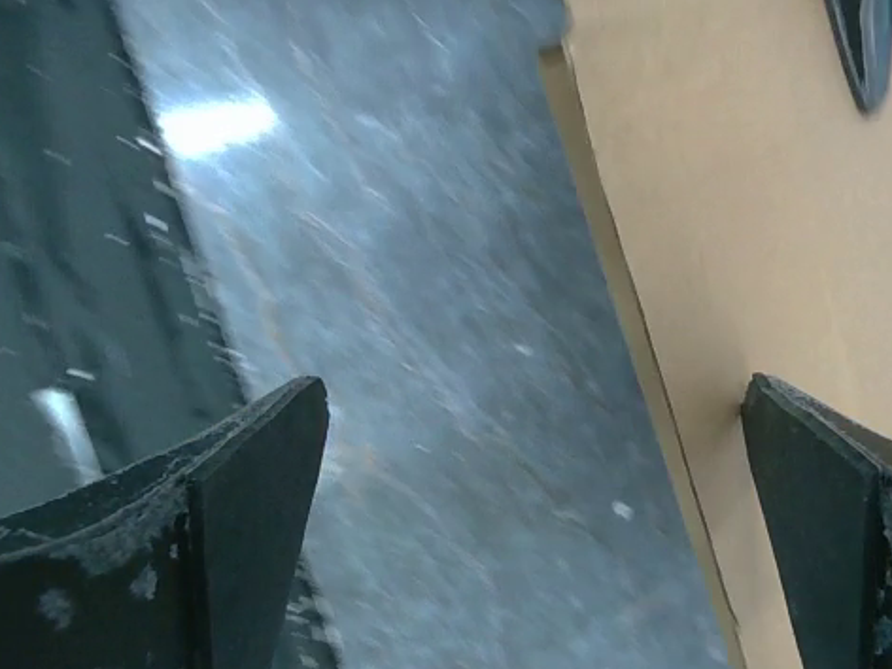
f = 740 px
Sideways adjustment for the cardboard located at x=783, y=235?
Something like 5.6 cm to the right.
How far does the TCP still need to travel forward to reach the level of the cardboard located at x=783, y=235?
3.5 cm along the approach axis.
